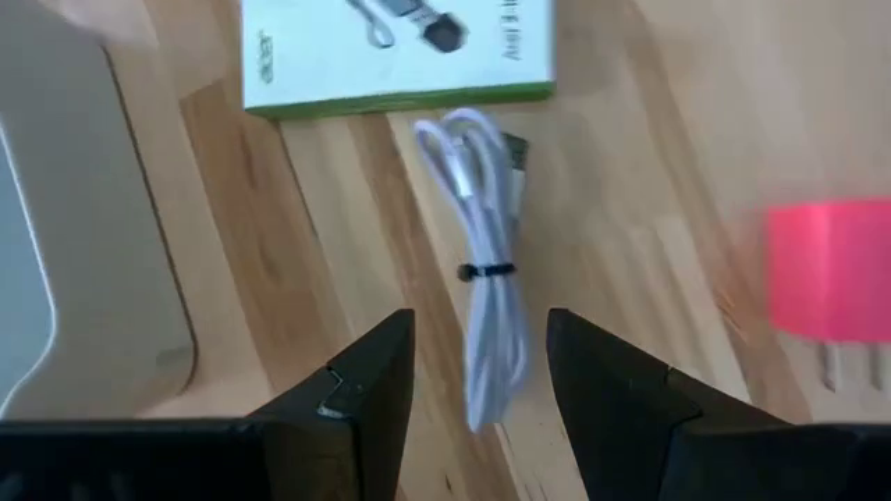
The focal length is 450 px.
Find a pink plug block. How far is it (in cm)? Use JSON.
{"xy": [830, 237], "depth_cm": 12.0}
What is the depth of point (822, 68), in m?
0.147
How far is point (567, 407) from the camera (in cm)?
9.3
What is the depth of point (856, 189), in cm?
14.5
